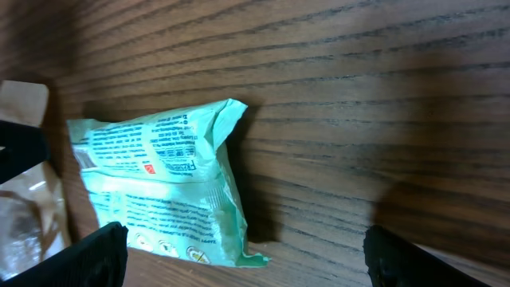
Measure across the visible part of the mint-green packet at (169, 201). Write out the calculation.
Actual size ≈ 6.9 cm
Edges: (158, 113), (177, 258)
Size in pixels = √((177 - 158)² + (258 - 113)²) = 146 px
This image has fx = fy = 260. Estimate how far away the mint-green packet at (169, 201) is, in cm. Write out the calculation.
Distance = focal length · actual size / size in pixels = 260 · 6.9 / 146 = 12.3 cm
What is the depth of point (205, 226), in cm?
10.7
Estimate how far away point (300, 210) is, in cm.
11.4
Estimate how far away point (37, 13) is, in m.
0.17
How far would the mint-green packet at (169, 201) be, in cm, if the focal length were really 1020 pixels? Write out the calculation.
Distance = focal length · actual size / size in pixels = 1020 · 6.9 / 146 = 48.2 cm
